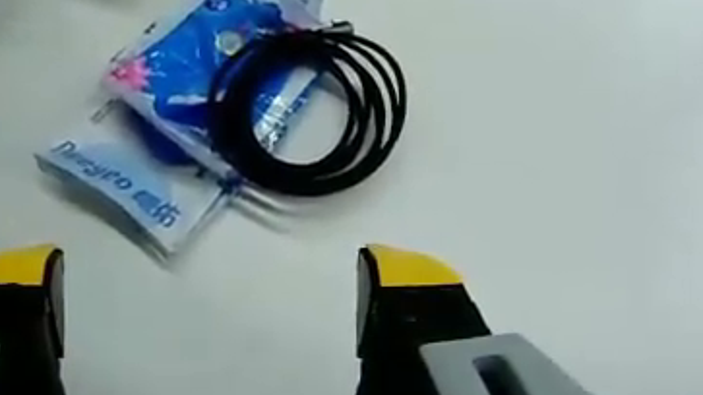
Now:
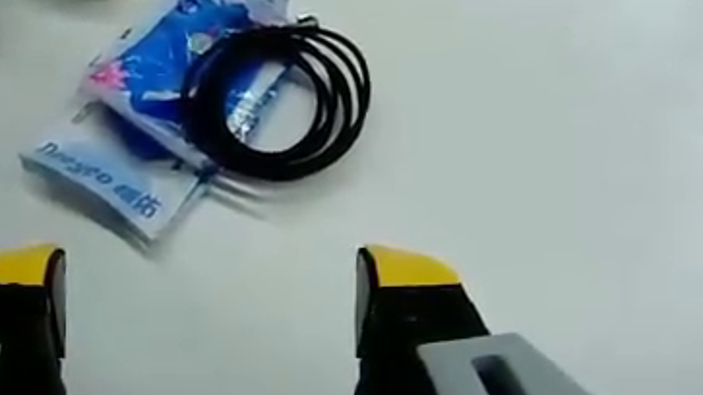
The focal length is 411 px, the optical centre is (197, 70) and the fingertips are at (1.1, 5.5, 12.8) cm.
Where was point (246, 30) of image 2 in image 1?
[279, 32]
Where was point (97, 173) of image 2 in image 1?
[116, 177]
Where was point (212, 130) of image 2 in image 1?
[238, 139]
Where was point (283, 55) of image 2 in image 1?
[315, 60]
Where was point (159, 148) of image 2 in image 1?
[182, 154]
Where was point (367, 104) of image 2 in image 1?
[401, 119]
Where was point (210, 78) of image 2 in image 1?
[238, 82]
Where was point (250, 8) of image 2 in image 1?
[283, 8]
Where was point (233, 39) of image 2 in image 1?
[264, 41]
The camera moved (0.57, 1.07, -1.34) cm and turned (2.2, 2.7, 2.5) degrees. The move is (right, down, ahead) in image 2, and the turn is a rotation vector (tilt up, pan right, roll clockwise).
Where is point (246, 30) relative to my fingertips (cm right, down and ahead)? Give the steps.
Same point in image 1: (279, 32)
Lens distortion: small
Without the rotation = (279, 32) rotated by (-2.2, -2.7, -2.5) degrees = (257, 45)
Disparity in y = 45 - 30 = 15 px
Pixels from centre = 45 - 70 = -25 px
Depth = (focal length × move down - pixels from centre × move ahead) / disparity = (411 × 1.07 - (-25) × (-1.34)) / 15 = (439.77 - 33.5) / 15 = 406.27 / 15 = 27.1 cm
Right of the camera = (x - centre x) × depth / focal length = (246 - 197) × 27.1 / 411 = 3.2 cm
Down from the camera = (y - centre y) × depth / focal length = (30 - 70) × 27.1 / 411 = -2.6 cm
From the fingertips = (right, down, depth) - fingertips = (3.2, -2.6, 27.1) - (1.1, 5.5, 12.8) = (2.1, -8.1, 14.3) cm
Between the fingers? no
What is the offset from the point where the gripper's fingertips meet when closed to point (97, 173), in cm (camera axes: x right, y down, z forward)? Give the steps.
Same point in image 1: (116, 177)
Lens distortion: small
Without the rotation = (116, 177) rotated by (-2.2, -2.7, -2.5) degrees = (100, 199)
Disparity in y = 199 - 173 = 26 px
Pixels from centre = 199 - 70 = 129 px
Depth = (focal length × move down - pixels from centre × move ahead) / disparity = (411 × 1.07 - 129 × (-1.34)) / 26 = (439.77 - (-172.86)) / 26 = 612.63 / 26 = 23.6 cm
Right of the camera ≈ -6.0 cm
Down from the camera ≈ 6.2 cm
From the fingertips = (right, down, depth) - fingertips = (-6.0, 6.2, 23.6) - (1.1, 5.5, 12.8) = (-7.1, 0.7, 10.8) cm
Between the fingers? no
